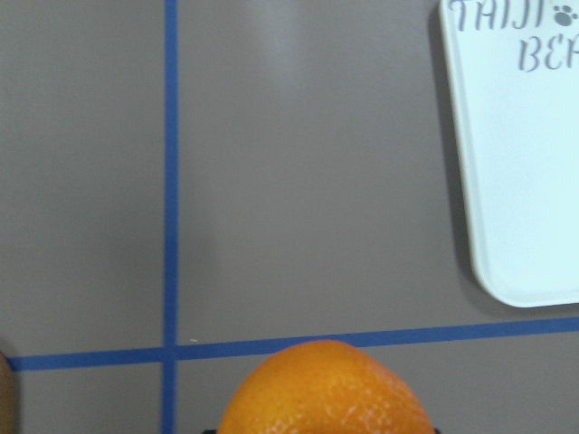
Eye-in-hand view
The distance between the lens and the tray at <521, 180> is 31.5 cm.
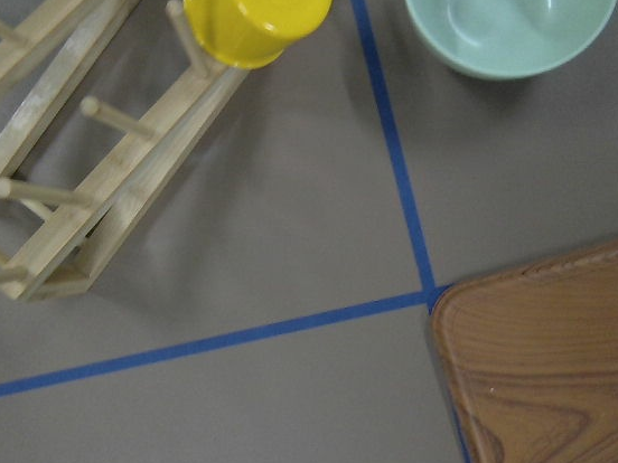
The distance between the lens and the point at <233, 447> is 39.1 cm.
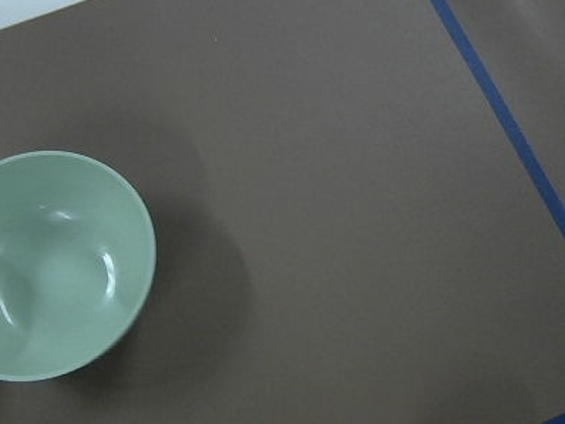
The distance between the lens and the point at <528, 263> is 42.7 cm.
